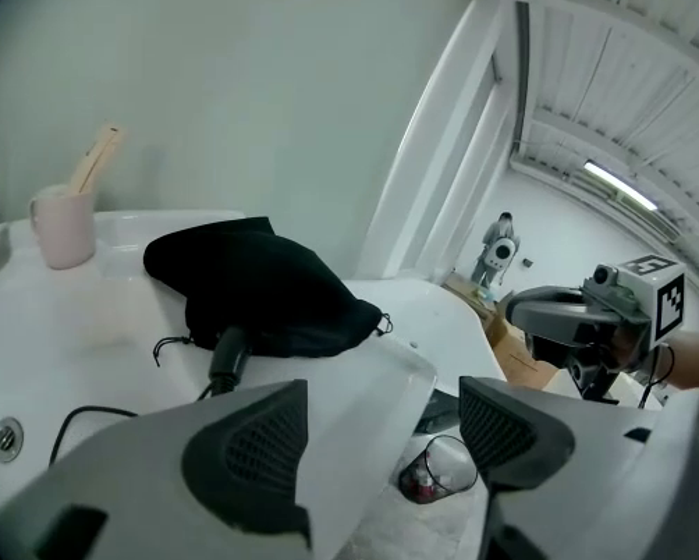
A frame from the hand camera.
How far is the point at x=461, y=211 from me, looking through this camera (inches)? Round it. Roughly 71 inches from the viewpoint.
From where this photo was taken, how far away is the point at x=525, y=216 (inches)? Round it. Its depth is about 119 inches.
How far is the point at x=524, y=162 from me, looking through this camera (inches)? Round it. It's 108 inches away.
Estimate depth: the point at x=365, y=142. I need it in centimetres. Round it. Maybe 81 centimetres.
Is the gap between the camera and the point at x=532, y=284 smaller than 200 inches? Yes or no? yes
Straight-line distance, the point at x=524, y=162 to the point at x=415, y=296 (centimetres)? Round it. Approximately 376 centimetres.
